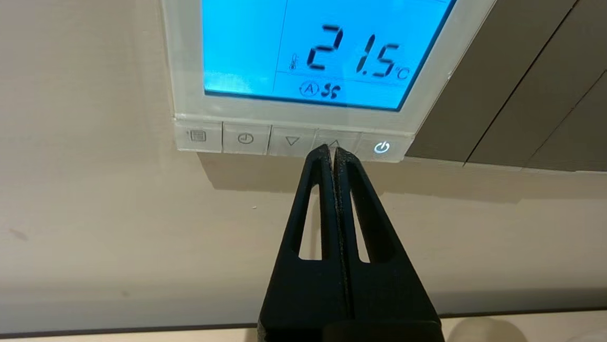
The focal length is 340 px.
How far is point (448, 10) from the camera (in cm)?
9.3
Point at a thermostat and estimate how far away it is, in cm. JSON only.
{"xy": [314, 57], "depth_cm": 10.0}
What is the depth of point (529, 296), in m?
0.335
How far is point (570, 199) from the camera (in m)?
0.205
